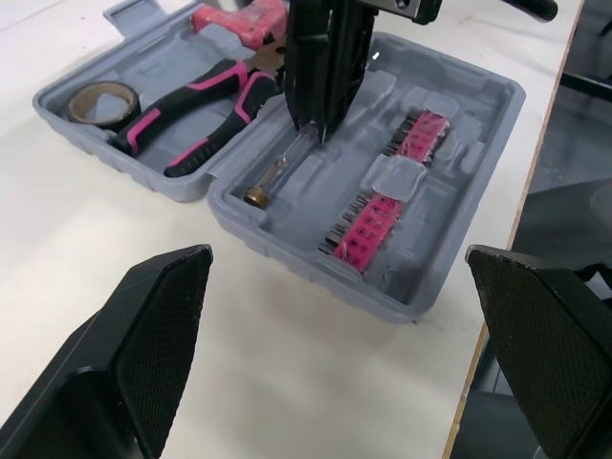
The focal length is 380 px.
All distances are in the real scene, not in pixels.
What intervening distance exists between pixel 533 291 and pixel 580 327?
1.4 centimetres

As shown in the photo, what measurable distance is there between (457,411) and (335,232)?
9.5cm

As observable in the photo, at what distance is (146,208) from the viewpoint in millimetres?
201

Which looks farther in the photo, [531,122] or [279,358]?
[531,122]

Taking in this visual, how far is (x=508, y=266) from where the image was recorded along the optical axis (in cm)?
8.6

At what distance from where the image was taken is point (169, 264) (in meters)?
0.080

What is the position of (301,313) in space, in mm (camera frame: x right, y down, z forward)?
(-2, 40, 174)

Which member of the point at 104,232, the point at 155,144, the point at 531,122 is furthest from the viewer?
the point at 531,122

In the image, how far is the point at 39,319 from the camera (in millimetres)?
166

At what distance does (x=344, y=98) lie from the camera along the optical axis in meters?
0.207

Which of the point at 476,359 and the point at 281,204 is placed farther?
the point at 281,204

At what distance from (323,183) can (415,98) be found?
9.2 cm

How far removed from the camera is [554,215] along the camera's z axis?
1.223ft

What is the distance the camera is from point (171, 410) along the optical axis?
0.242ft

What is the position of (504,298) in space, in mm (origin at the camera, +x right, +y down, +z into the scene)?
(46, 17, 87)

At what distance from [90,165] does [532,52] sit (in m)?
0.348

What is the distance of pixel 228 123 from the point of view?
0.221 metres

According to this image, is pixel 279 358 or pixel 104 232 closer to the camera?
pixel 279 358

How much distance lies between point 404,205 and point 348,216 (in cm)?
3.0

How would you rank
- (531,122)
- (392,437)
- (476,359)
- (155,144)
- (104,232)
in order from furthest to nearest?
1. (531,122)
2. (155,144)
3. (104,232)
4. (476,359)
5. (392,437)

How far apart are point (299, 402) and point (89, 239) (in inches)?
5.10

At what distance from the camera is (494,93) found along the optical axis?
25.9cm

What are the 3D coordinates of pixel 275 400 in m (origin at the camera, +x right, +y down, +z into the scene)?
(-0.012, 0.071, 0.154)
